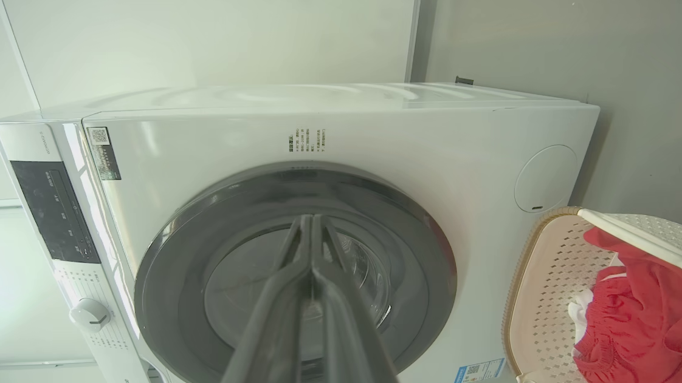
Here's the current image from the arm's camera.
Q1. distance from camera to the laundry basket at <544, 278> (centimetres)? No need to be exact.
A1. 45

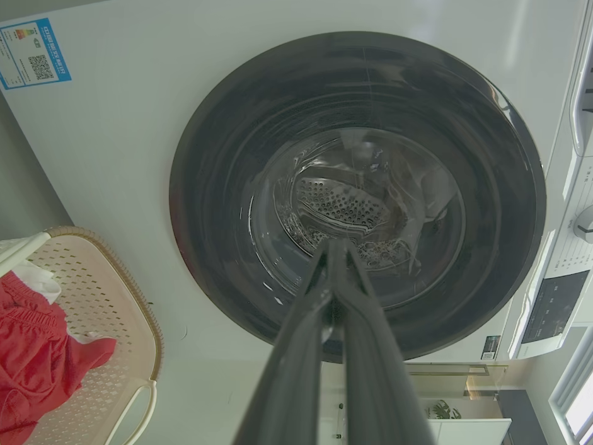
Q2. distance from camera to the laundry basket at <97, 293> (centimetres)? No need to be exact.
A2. 48

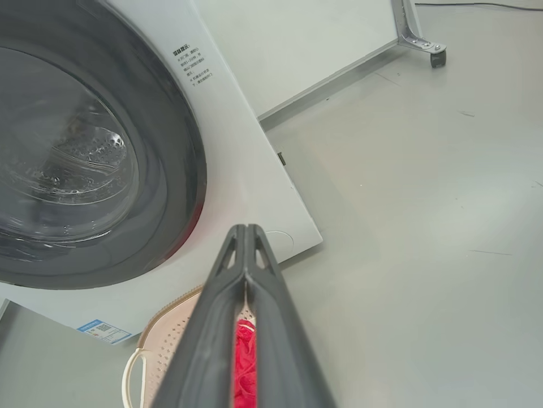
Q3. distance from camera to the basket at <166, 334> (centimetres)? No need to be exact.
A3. 52

